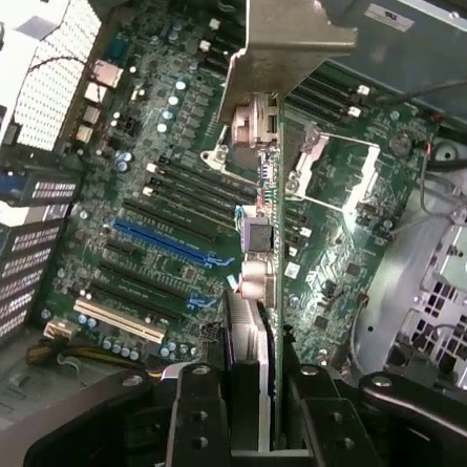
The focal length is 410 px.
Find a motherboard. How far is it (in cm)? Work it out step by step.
Position in the image: (148, 257)
Edges: (62, 141), (377, 268)
Size in the image = √((377 - 62)² + (268 - 141)²) = 340 px
Physical size ≈ 30.6 cm
Depth = focal length × physical size / size in the image = 410 × 30.6 / 340 = 36.9 cm
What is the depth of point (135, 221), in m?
0.380
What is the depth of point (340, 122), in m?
0.375
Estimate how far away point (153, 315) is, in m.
0.383
